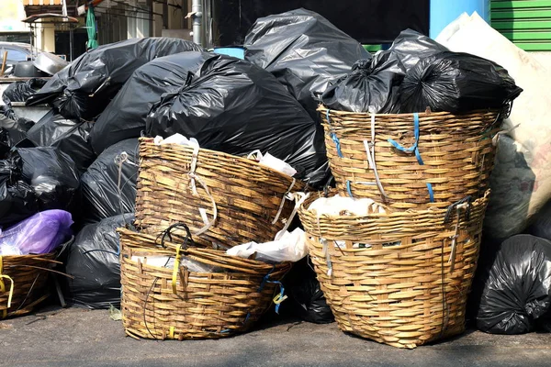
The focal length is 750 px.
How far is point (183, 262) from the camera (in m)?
3.170
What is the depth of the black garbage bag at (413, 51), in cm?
352.3
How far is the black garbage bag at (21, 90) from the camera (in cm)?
663.3
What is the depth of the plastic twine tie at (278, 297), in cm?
335.2
